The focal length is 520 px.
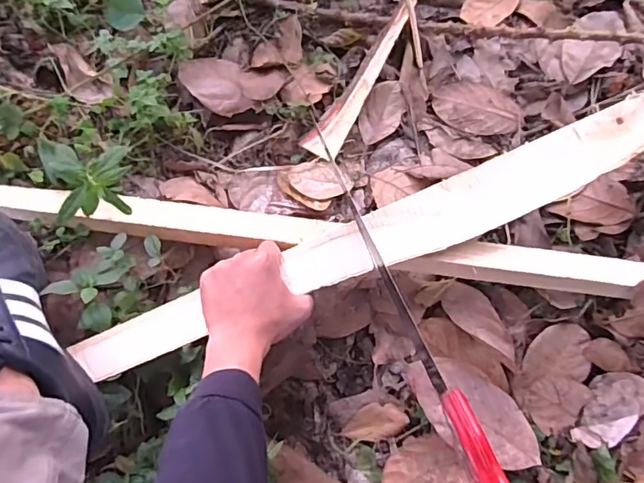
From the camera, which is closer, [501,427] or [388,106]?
[501,427]

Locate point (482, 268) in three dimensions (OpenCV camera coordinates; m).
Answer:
(0.177, 0.030, 0.557)

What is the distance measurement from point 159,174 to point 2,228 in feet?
0.589

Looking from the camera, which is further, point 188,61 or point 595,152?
point 188,61

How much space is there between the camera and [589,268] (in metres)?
0.556

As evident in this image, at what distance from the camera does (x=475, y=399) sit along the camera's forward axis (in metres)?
0.569

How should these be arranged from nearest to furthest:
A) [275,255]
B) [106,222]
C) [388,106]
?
[275,255] < [106,222] < [388,106]

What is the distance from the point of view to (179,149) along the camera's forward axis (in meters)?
0.658

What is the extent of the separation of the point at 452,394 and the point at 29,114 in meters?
0.562

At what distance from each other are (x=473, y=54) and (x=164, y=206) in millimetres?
463

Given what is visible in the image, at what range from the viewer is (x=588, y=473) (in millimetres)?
537

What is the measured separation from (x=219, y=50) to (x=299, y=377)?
1.441ft

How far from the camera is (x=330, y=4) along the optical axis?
74.4 centimetres

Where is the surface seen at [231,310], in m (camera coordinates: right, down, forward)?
(-0.086, 0.065, 0.507)

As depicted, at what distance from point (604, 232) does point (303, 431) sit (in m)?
0.424

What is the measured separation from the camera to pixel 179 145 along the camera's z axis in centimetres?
66.0

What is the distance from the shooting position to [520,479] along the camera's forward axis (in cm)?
55.4

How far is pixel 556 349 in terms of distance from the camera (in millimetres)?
561

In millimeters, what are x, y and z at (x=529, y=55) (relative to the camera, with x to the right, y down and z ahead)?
(288, -259, 691)

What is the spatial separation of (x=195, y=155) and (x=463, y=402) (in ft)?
1.451

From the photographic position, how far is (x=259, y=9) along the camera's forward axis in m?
0.710

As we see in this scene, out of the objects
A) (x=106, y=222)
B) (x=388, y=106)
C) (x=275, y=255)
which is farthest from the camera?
(x=388, y=106)

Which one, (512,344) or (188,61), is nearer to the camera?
(512,344)
